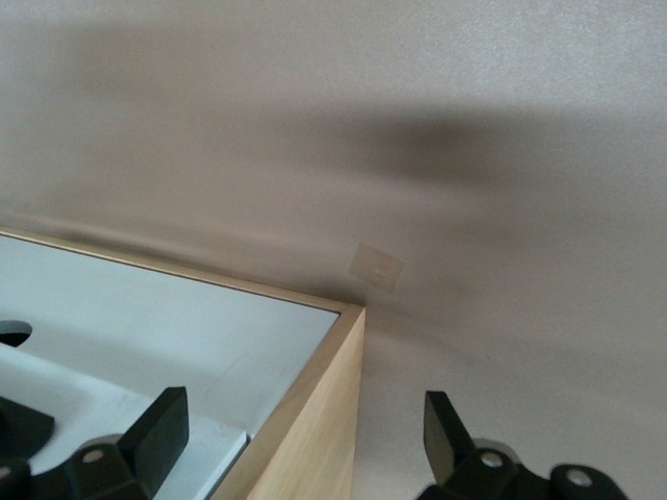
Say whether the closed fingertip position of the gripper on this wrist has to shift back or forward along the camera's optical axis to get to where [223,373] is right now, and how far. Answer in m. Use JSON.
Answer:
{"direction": "forward", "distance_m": 0.025}

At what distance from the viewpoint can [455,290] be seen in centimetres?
22.6

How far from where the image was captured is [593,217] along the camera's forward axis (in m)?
0.189

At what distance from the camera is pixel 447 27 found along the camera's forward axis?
18.2cm

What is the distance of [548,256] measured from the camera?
202mm

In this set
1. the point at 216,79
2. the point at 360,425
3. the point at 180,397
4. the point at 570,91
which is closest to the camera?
the point at 180,397

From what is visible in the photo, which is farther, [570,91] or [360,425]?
[360,425]

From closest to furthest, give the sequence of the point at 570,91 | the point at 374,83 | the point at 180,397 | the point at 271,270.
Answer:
the point at 180,397
the point at 570,91
the point at 374,83
the point at 271,270

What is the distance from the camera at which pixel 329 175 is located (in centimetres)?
22.7

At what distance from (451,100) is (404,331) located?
0.134m

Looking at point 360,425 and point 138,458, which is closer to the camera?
point 138,458

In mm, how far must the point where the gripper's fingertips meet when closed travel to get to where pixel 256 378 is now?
34

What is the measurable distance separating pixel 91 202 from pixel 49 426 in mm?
198

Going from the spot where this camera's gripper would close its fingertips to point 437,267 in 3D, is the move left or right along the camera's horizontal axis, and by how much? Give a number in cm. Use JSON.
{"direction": "right", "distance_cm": 6.7}

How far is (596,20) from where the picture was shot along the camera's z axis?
0.163 m

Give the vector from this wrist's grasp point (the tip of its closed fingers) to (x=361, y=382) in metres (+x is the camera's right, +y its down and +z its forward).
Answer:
(0.028, 0.029, 0.110)

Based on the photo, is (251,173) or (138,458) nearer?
(138,458)

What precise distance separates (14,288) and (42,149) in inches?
4.39

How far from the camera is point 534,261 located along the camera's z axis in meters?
0.205

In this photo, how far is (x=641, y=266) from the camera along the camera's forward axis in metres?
0.189

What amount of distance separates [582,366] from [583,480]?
14.5 cm

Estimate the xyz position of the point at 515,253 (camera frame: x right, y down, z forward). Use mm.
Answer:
(92, 1, 207)

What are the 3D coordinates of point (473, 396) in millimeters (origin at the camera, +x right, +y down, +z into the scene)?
(84, 89, 247)

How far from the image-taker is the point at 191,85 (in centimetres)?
23.7

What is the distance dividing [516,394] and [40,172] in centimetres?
37.1

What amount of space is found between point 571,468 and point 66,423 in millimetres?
172

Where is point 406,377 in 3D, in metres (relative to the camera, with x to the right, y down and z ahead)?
(0.046, 0.081, 0.259)
